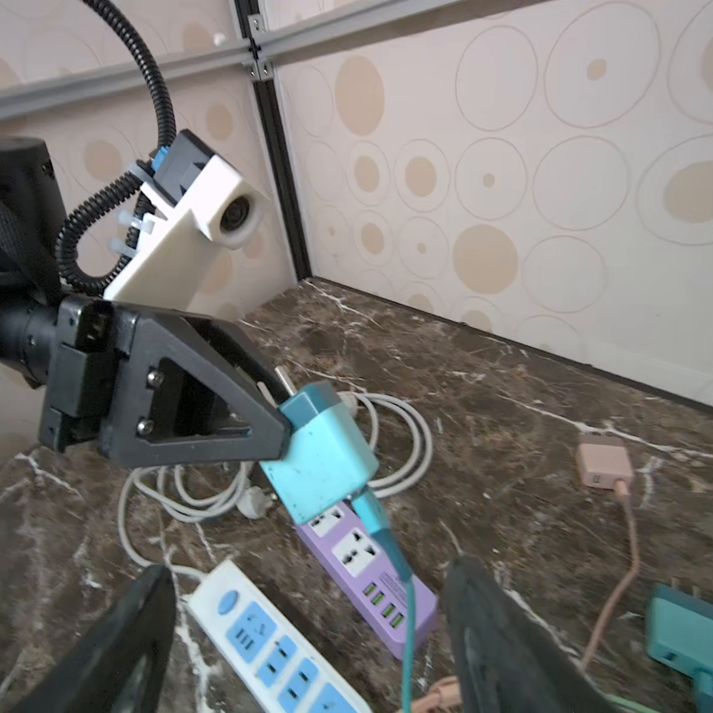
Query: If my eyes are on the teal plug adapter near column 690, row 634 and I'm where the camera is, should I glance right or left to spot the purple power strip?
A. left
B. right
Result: A
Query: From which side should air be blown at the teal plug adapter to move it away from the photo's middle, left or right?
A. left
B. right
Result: A
